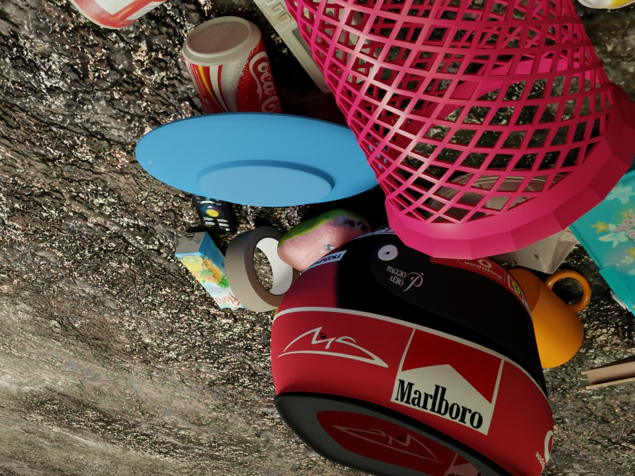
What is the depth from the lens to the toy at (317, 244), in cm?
66.0
